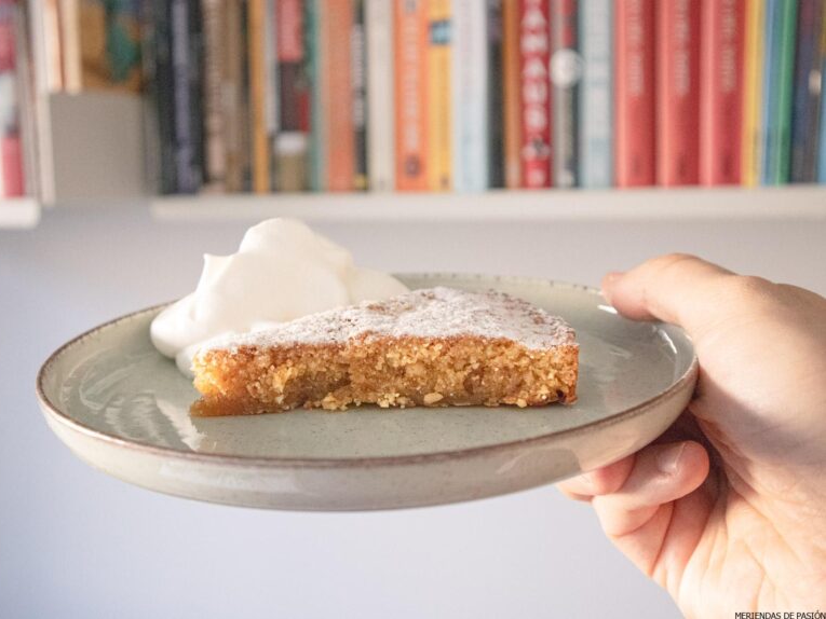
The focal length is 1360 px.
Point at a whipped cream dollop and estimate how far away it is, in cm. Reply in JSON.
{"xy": [266, 288], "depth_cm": 47.0}
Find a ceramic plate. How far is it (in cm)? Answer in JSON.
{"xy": [366, 441], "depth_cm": 39.2}
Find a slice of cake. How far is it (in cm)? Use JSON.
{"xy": [395, 356], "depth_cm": 42.5}
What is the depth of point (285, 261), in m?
0.477
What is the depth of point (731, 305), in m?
0.446
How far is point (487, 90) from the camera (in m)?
0.610
